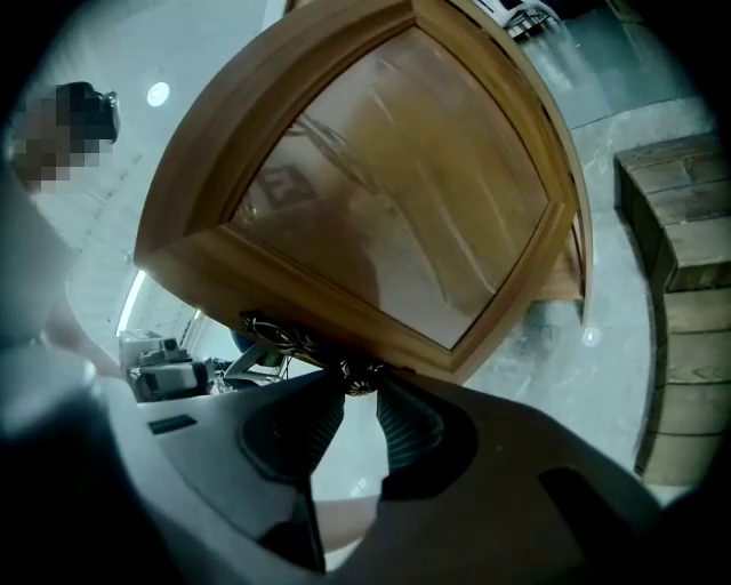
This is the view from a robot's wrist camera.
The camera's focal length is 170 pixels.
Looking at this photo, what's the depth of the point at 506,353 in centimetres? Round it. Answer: 41
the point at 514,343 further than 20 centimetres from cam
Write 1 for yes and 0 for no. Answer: 1
